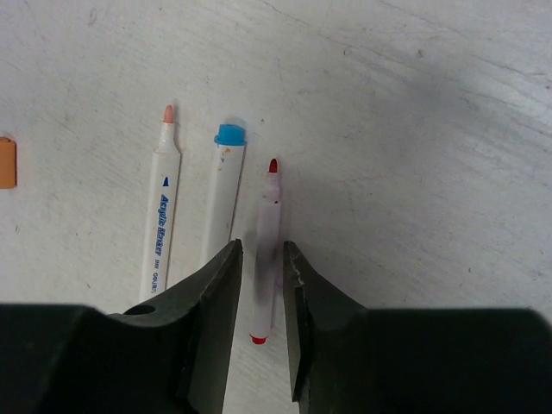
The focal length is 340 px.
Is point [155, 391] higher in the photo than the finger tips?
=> No.
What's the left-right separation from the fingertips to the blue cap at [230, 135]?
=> Left 0.012 m.
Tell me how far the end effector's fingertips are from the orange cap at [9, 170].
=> ~0.171 m.
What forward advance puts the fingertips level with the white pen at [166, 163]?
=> ~0.033 m.
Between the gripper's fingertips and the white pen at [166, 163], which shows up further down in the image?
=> The gripper's fingertips.
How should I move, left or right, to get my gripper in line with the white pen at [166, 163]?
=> Left.
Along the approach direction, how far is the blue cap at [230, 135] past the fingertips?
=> ~0.028 m.
